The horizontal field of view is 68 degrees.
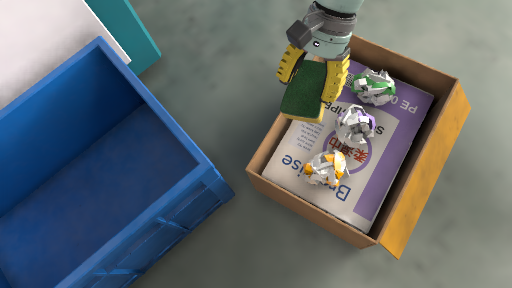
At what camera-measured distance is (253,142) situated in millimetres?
1028

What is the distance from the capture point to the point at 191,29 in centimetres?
116.6

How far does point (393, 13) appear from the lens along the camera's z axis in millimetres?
1109

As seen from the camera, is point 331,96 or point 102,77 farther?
point 102,77

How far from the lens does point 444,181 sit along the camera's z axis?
3.096 feet

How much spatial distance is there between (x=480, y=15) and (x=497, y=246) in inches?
25.15

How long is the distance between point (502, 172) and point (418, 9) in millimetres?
510

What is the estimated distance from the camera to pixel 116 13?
869 mm

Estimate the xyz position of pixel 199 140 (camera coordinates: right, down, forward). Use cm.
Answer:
(-15.6, -1.0, 104.7)

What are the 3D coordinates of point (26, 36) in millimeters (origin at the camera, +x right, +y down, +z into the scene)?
(-455, -213, 752)

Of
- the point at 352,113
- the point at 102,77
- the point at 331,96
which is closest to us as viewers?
the point at 331,96

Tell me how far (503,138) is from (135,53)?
97.4cm

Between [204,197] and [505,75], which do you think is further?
[505,75]

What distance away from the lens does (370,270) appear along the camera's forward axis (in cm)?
89.7

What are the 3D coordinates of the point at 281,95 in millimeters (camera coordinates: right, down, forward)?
(72, -136, 1064)

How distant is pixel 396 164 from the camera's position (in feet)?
2.749

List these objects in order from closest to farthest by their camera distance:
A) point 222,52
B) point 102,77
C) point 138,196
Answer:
point 102,77, point 138,196, point 222,52

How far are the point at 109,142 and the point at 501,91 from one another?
1068 millimetres

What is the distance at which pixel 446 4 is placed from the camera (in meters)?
1.101

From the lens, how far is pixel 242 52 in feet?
3.678

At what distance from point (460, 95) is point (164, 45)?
820 mm

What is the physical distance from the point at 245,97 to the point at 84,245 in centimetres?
57.8

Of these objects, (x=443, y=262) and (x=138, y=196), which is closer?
(x=443, y=262)
